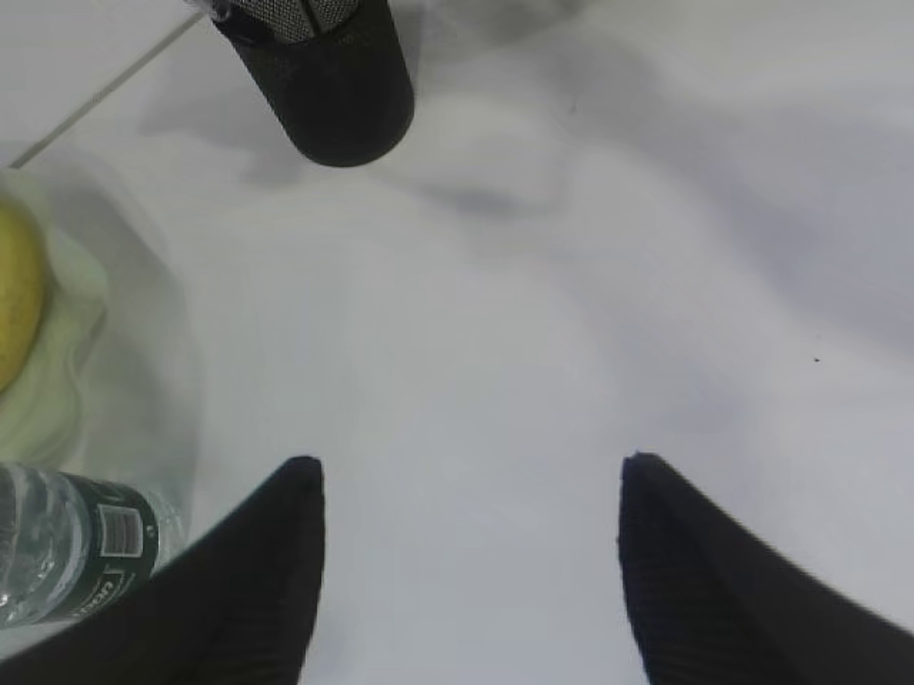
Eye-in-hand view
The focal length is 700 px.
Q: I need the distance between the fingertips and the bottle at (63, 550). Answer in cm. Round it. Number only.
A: 21
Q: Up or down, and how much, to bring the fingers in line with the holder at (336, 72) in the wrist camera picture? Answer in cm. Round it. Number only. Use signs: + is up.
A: 6
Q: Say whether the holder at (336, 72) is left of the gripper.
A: Yep
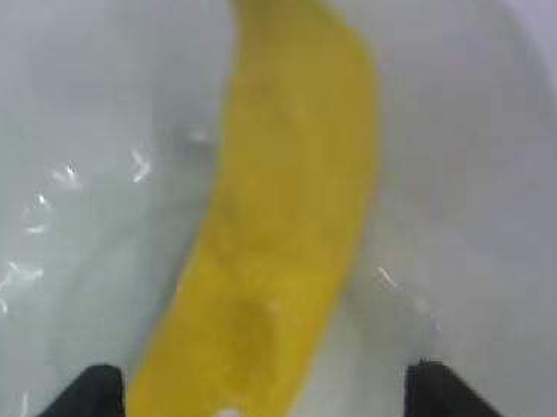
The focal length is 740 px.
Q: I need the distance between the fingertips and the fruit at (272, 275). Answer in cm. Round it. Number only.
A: 6
